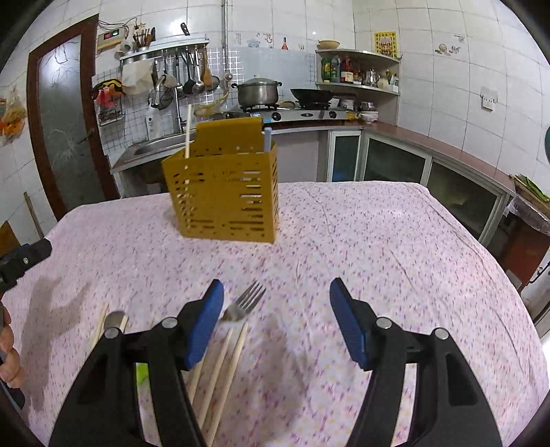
how far is the spot at (x=269, y=285) from the spot at (x=412, y=281) in real life
Report lengths in cm.
~18.3 cm.
how far is the spot at (x=268, y=382) from the spot at (x=287, y=144) in real life
Report lengths in cm.
~117.6 cm.
how far is the spot at (x=350, y=89) from the spot at (x=144, y=248) in real life
Report lengths in cm.
~198.2 cm.
So how far away from us is the spot at (x=420, y=131) in this picture? Report lengths in cm.
~133.7 cm.
Need depth of the spot at (x=268, y=382) from the camera. Report lengths in cm.
~14.6 cm.
I want the one farther from the camera, the spot at (x=144, y=248) or the spot at (x=412, y=281).
The spot at (x=144, y=248).
Check if the spot at (x=287, y=144) is closer to camera than the spot at (x=350, y=89). True or false?
True.
is the spot at (x=269, y=285) closer than 42 cm to the camera
True or false?
True.
